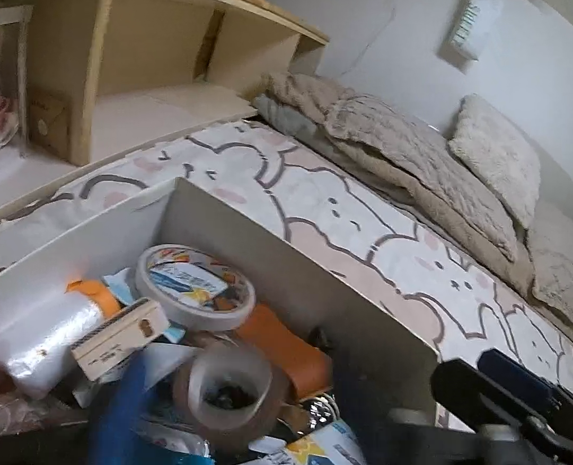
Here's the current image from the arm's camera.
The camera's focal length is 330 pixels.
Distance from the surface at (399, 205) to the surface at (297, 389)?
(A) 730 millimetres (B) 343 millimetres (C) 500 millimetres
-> A
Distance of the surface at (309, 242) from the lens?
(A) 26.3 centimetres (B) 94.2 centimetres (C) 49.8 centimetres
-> C
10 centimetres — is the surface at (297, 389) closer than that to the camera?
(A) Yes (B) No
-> B
